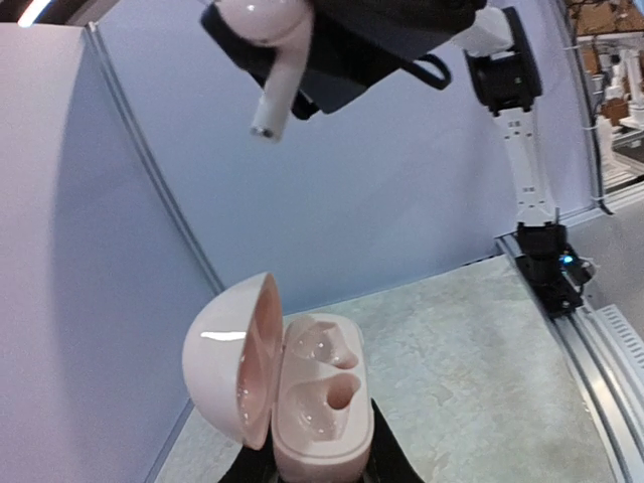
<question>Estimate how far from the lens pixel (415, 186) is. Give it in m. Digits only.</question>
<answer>0.728</answer>
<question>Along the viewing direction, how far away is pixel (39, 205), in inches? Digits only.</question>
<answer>19.1</answer>
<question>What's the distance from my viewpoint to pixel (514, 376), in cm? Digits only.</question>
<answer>41.2</answer>
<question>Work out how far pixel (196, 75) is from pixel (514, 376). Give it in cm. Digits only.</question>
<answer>85.6</answer>
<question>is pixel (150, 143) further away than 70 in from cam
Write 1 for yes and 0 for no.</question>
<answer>0</answer>
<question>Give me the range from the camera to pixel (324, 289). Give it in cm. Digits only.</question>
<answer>88.2</answer>
